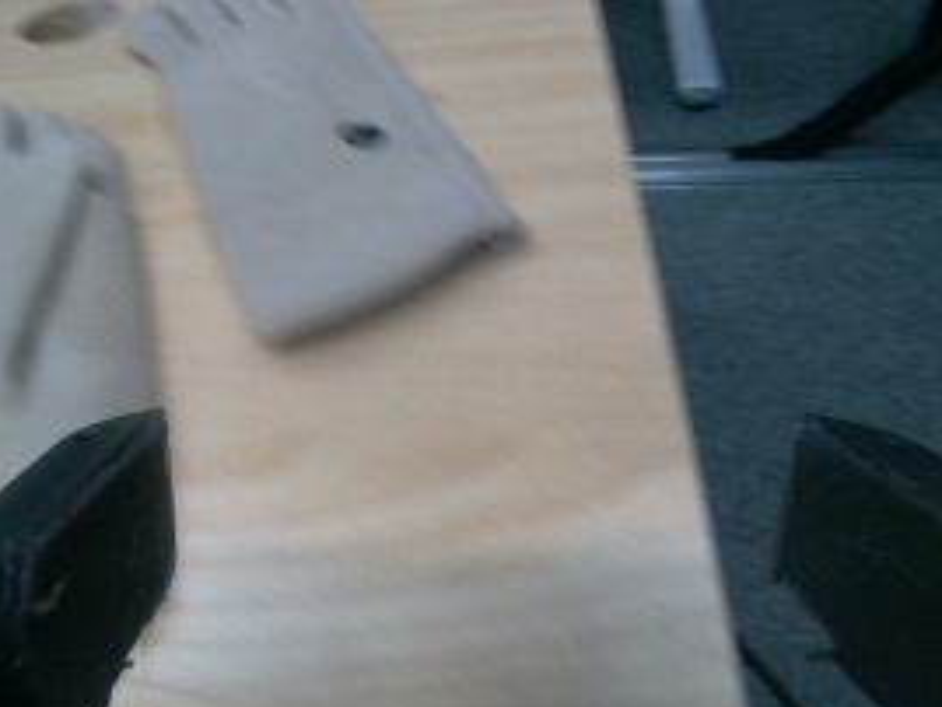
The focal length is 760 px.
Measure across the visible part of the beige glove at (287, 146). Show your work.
Actual span ~ 8.2 cm
Edge pixels: (202, 184), (414, 92)
Span in the image = sqrt((414 - 202)**2 + (184 - 92)**2) = 231 px
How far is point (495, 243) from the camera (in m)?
0.234
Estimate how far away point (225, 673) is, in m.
0.162
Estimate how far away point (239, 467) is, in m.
0.195
